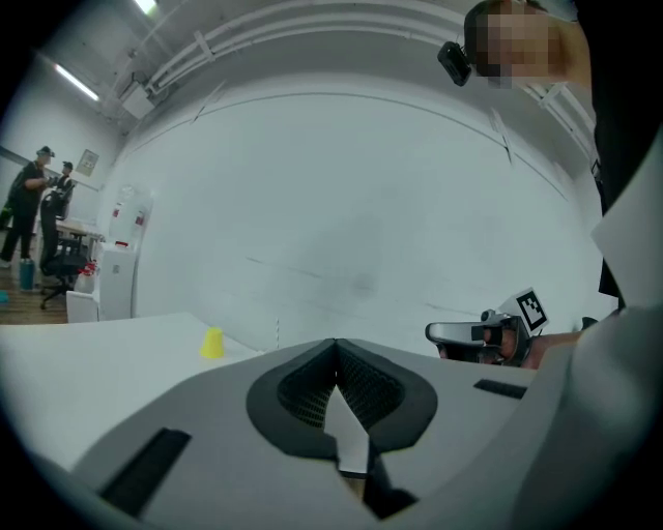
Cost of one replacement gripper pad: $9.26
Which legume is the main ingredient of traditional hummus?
Chickpeas

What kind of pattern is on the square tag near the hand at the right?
Black and white blocky marker

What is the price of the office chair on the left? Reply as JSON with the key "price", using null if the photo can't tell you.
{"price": null}

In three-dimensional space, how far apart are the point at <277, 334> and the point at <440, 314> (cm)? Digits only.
63.3

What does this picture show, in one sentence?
A wide fisheye view from a gripper shows its dark jaws over a white table with a small yellow object, a person at the right, and two people standing in the background of a white-walled room.

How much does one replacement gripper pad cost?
$9.26

